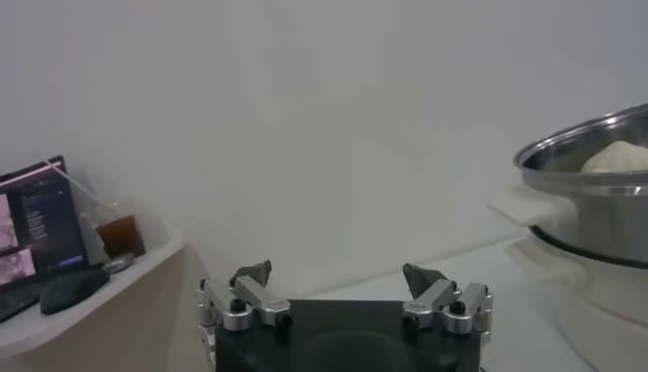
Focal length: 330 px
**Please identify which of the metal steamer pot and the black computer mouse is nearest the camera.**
metal steamer pot

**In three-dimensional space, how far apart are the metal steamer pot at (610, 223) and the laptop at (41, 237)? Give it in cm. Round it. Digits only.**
95

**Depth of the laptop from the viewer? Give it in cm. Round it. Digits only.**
71

